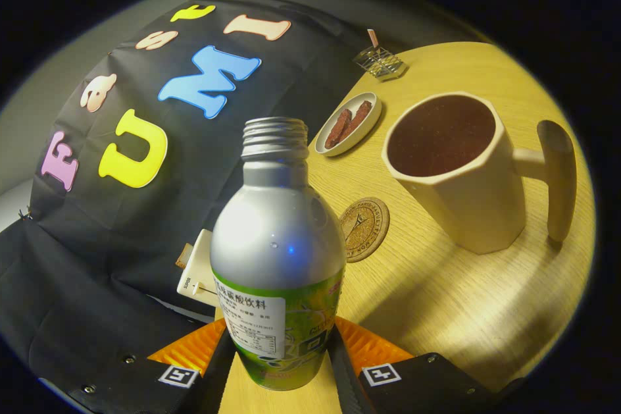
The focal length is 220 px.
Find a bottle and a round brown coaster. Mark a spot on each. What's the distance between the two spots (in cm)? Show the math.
Bottle: pixel (277, 234), depth ≈ 7.7 cm
Round brown coaster: pixel (364, 220), depth ≈ 26.3 cm
Difference across the image ≈ 10.9 cm
Depth difference = 26.3 - 7.7 = 18.6 cm
Distance = sqrt(difference across the image^2 + depth difference^2) = sqrt(10.9^2 + 18.6^2) = 21.6 cm
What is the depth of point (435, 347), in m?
0.108
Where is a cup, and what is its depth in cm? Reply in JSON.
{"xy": [452, 157], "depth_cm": 11.7}
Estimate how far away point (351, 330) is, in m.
0.118
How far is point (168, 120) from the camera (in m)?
0.575
